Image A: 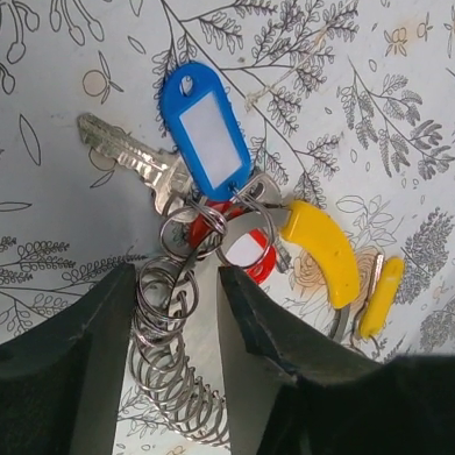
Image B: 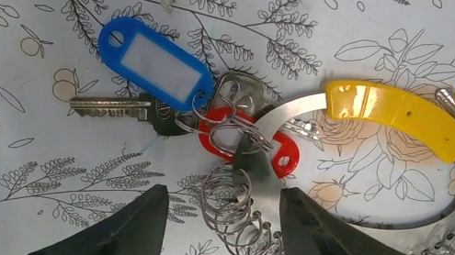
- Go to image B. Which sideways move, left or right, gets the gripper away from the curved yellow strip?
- Left.
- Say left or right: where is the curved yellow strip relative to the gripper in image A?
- Right.
